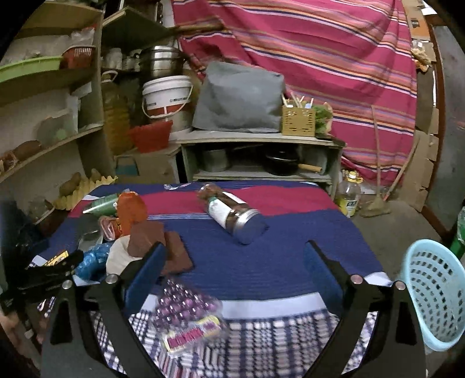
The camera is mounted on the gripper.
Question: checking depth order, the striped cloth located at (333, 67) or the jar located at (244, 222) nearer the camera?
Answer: That's the jar.

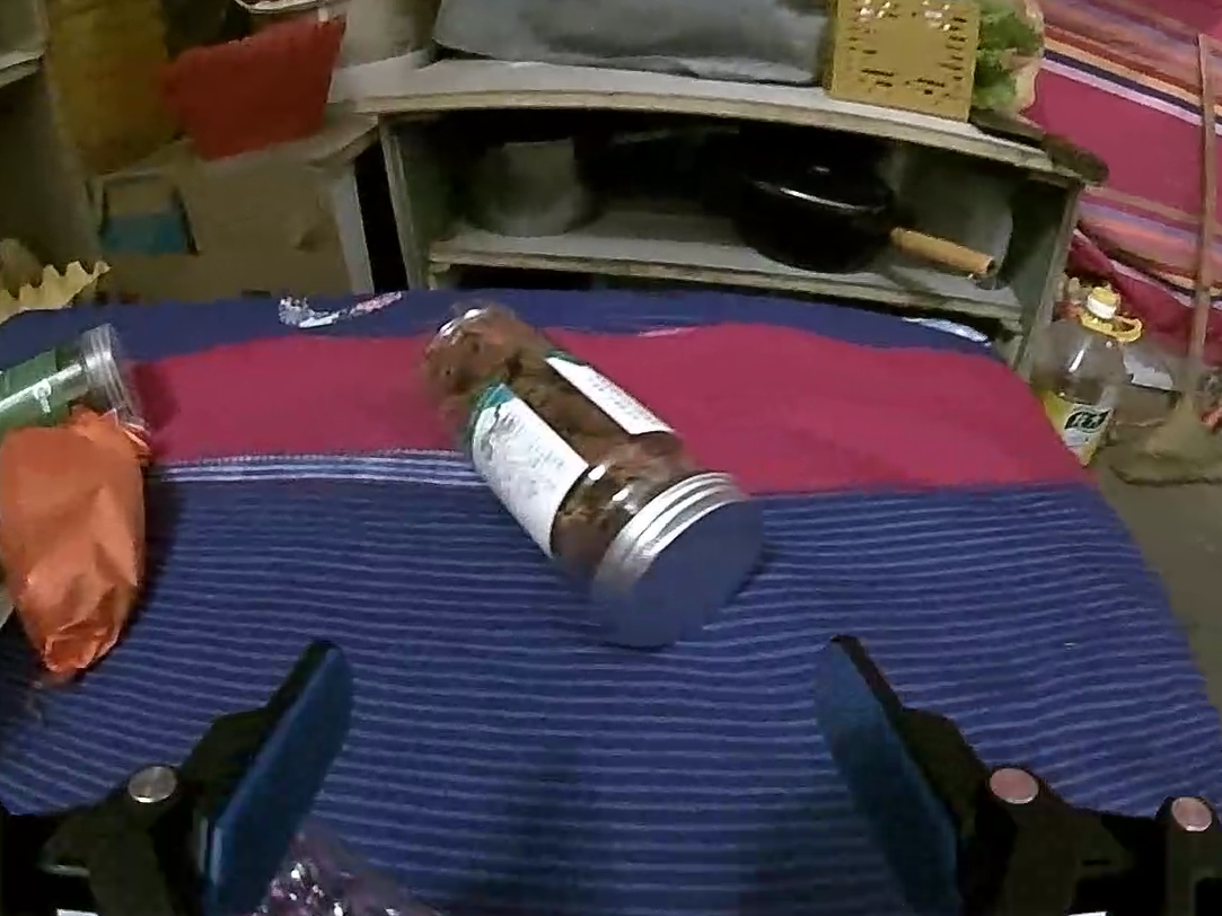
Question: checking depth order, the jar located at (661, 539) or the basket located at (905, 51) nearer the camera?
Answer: That's the jar.

